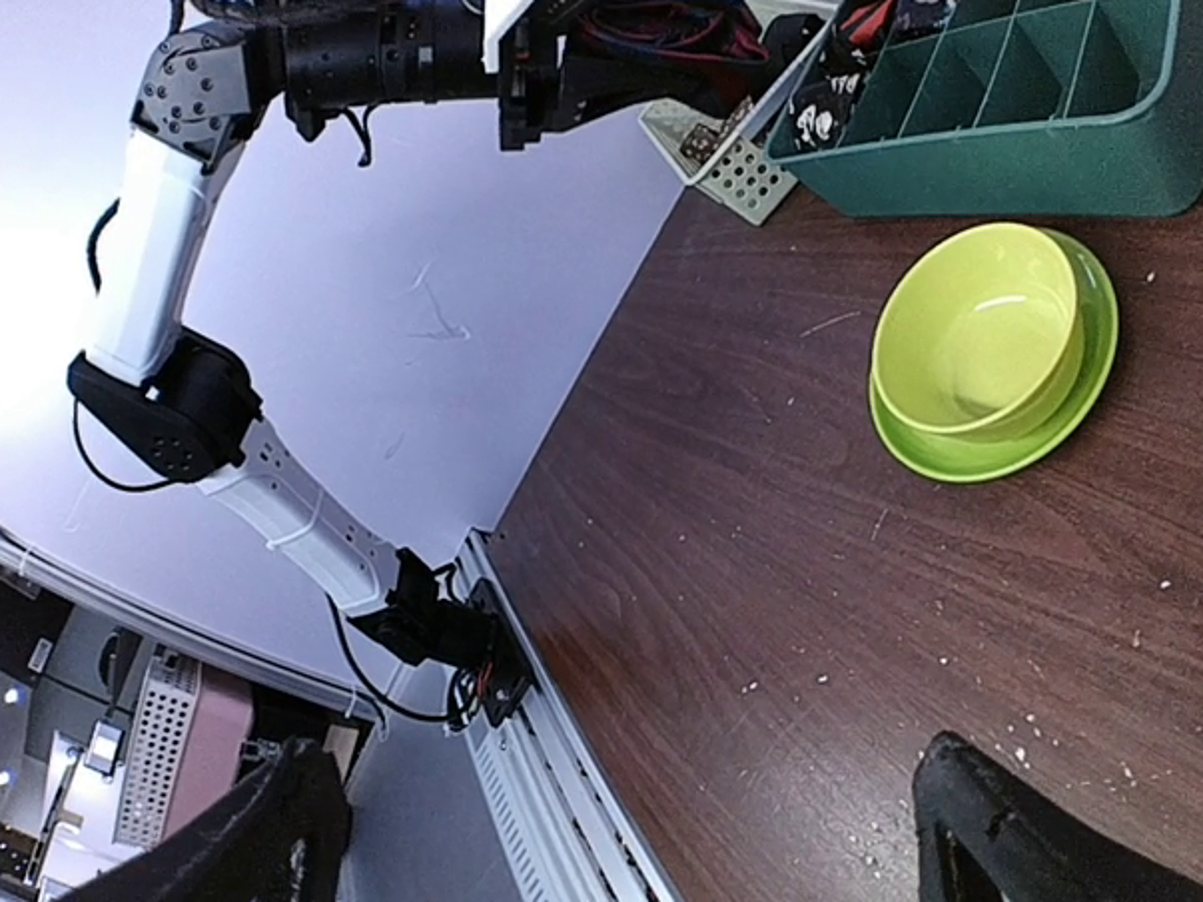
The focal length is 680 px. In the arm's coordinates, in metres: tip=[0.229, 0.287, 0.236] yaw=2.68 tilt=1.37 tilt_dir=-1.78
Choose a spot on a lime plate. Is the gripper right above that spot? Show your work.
Lime plate: pixel (948, 459)
Going straight down, the gripper lands at: (1075, 834)
Error right in the image ≈ 0.011 m (measured in the arm's xy plane; from this camera angle, the point appears left of the landing spot)
Error up in the image ≈ 0.187 m
Image right, in the arm's axes = (cos(yaw), sin(yaw)) = (cos(2.68), sin(2.68)) = (-0.895, 0.445)
Image up, in the arm's axes = (-sin(yaw), cos(yaw)) = (-0.445, -0.895)
Move = error right × image right + error up × image up = 0.011 × (-0.895, 0.445) + 0.187 × (-0.445, -0.895) = (-0.093, -0.162) m
Target = tip + move = (0.229, 0.287) + (-0.093, -0.162) = (0.136, 0.125) m
Distance to move = √((-0.093)² + (-0.162)²) = 0.187 m
Lined up (within 0.02 m)? 0.187 ≥ 0.02, so no
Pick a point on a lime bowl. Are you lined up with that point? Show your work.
Lime bowl: pixel (978, 338)
Going straight down, the gripper lands at: (1075, 834)
Error right in the image ≈ 0.058 m (measured in the arm's xy plane; from this camera angle, the point appears left of the landing spot)
Error up in the image ≈ 0.236 m
Image right, in the arm's axes = (cos(yaw), sin(yaw)) = (cos(2.68), sin(2.68)) = (-0.895, 0.445)
Image up, in the arm's axes = (-sin(yaw), cos(yaw)) = (-0.445, -0.895)
Move = error right × image right + error up × image up = 0.058 × (-0.895, 0.445) + 0.236 × (-0.445, -0.895) = (-0.157, -0.185) m
Target = tip + move = (0.229, 0.287) + (-0.157, -0.185) = (0.072, 0.102) m
Distance to move = √((-0.157)² + (-0.185)²) = 0.243 m
Lined up (within 0.02 m)? 0.243 ≥ 0.02, so no
